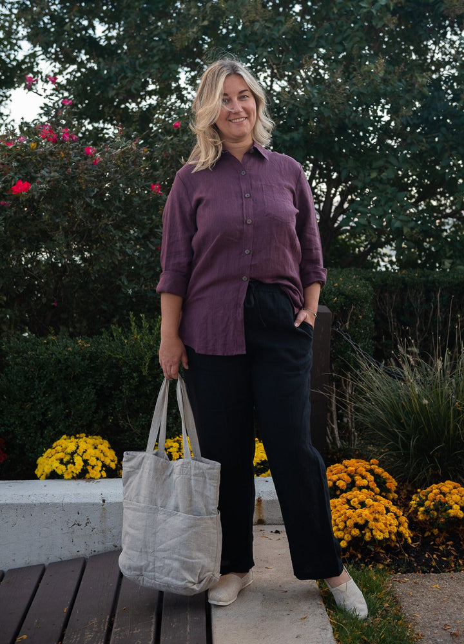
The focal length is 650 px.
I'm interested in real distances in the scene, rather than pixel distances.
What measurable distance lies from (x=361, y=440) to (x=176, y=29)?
4.21 meters

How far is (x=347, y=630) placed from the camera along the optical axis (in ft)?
7.50

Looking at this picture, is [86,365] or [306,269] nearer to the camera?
[306,269]

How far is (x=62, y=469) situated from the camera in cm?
319

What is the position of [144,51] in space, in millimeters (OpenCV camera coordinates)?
(-844, -2594, 6254)

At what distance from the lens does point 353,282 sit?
14.8ft

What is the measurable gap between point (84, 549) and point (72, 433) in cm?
67

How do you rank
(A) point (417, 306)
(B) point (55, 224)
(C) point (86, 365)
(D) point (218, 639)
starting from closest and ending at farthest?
1. (D) point (218, 639)
2. (C) point (86, 365)
3. (B) point (55, 224)
4. (A) point (417, 306)

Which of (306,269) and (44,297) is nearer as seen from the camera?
(306,269)

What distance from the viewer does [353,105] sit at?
555cm

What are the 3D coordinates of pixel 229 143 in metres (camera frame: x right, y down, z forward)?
(-0.01, -0.66, 2.41)

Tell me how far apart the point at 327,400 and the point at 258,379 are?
1.29 meters

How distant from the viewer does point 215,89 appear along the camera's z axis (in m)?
2.33

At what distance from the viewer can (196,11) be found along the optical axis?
583cm

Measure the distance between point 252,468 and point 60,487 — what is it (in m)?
1.06

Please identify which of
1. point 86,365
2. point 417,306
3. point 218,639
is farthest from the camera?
point 417,306

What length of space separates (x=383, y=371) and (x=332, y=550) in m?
1.59

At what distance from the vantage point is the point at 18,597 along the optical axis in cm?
266

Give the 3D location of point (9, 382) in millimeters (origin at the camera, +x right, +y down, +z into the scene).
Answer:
(-1176, 318, 3443)

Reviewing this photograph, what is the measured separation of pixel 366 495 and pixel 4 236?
2.61 metres

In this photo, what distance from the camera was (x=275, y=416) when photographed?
7.61 ft

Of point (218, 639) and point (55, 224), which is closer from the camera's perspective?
point (218, 639)

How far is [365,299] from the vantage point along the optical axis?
14.0 ft
